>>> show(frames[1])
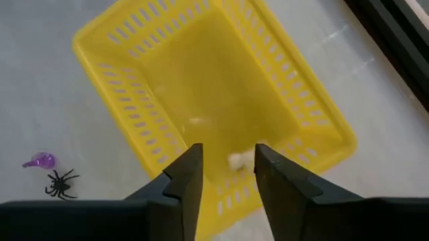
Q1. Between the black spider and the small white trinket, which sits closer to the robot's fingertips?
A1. the small white trinket

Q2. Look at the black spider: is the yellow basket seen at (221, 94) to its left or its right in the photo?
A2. right

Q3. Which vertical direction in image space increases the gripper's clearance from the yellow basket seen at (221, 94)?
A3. down

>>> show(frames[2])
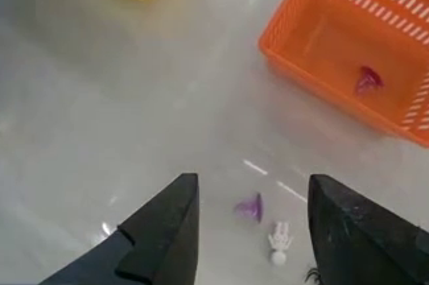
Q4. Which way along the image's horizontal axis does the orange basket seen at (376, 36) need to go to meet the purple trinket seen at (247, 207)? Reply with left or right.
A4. left

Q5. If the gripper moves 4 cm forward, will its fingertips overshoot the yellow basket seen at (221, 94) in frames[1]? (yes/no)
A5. no

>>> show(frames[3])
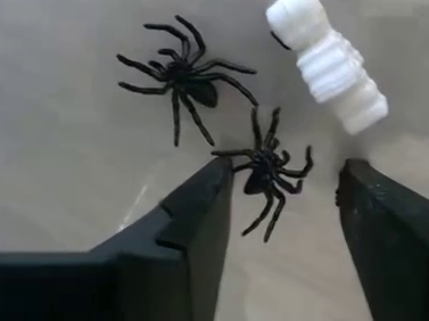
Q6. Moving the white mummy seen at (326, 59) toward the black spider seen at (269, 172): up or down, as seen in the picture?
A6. down

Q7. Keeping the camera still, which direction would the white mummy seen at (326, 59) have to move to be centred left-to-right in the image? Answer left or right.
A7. left

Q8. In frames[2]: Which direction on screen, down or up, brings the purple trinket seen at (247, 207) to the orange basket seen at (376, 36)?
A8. up

